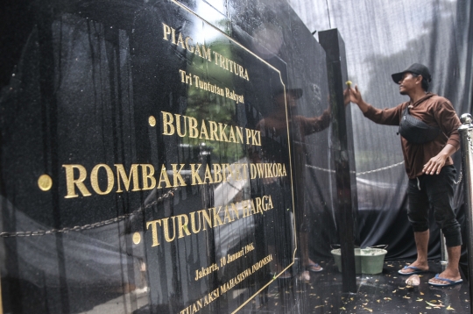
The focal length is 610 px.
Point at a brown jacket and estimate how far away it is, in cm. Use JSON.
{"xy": [430, 117], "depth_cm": 437.5}
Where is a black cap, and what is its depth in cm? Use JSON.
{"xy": [415, 70], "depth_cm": 455.0}
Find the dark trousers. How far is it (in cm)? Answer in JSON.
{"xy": [435, 200], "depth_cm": 434.8}
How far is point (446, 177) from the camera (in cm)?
431.6
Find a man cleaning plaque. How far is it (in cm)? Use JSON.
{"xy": [426, 163], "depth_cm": 440.1}
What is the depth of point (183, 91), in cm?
261.6
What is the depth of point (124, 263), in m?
2.38
